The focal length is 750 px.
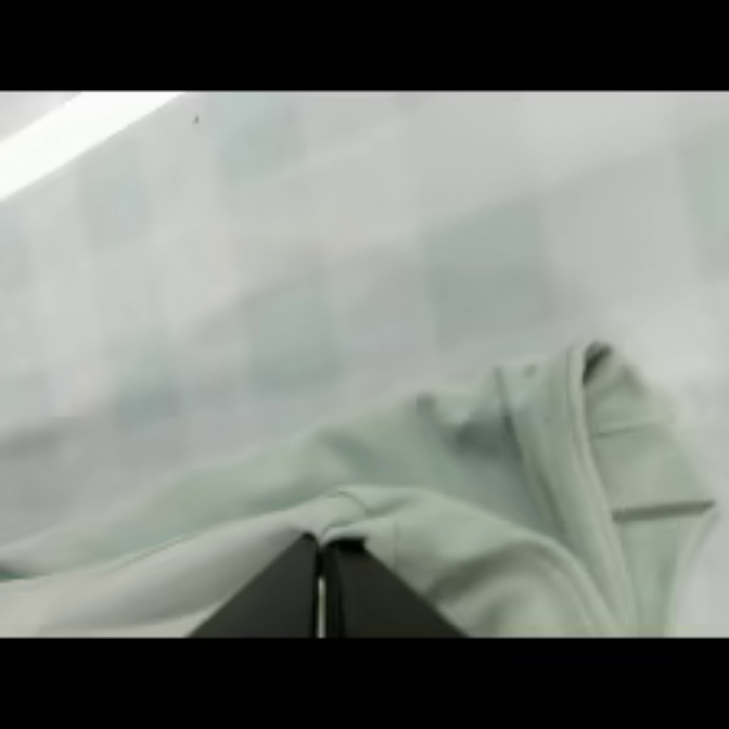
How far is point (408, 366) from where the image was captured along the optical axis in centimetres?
26.1

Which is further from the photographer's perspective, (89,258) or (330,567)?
(89,258)

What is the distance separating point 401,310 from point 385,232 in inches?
1.12

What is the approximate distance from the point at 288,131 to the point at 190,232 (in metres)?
0.059

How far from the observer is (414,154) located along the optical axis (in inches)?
10.07

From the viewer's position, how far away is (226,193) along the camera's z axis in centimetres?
29.9

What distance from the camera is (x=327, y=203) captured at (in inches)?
10.82

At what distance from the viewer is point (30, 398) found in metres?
0.367

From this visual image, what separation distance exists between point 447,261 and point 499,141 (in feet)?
0.134

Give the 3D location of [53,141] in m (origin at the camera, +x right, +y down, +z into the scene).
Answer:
(-0.122, -0.123, 0.349)

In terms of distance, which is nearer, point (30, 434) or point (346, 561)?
point (346, 561)

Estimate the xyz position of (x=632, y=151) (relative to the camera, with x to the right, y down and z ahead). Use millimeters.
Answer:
(93, -75, 220)

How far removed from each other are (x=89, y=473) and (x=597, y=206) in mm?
244

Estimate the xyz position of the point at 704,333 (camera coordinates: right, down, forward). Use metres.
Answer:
(0.110, -0.021, 0.213)

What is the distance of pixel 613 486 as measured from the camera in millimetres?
218

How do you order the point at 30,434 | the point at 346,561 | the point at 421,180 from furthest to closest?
1. the point at 30,434
2. the point at 421,180
3. the point at 346,561

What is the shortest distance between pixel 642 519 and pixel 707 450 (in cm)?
2.6

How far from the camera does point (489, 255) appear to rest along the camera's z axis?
24.4cm

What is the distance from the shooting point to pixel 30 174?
1.176 ft

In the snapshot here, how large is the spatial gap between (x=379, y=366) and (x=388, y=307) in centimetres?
2.1

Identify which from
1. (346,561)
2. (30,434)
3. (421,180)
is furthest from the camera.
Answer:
(30,434)

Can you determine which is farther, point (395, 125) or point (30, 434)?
point (30, 434)

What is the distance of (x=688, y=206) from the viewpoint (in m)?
0.213
